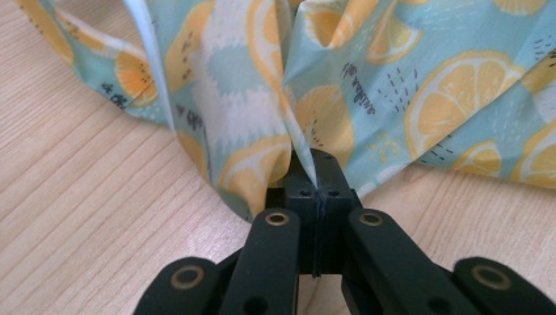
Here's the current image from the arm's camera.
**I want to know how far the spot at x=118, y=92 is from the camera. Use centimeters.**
Maybe 13.1 centimeters.

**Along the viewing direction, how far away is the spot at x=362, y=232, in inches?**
That's 2.6 inches.

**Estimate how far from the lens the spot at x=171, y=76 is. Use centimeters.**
8.6 centimeters from the camera.

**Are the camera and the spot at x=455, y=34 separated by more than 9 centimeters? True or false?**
True.

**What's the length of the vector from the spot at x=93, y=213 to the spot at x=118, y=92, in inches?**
It's about 2.2 inches.

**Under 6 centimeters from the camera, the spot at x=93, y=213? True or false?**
False.

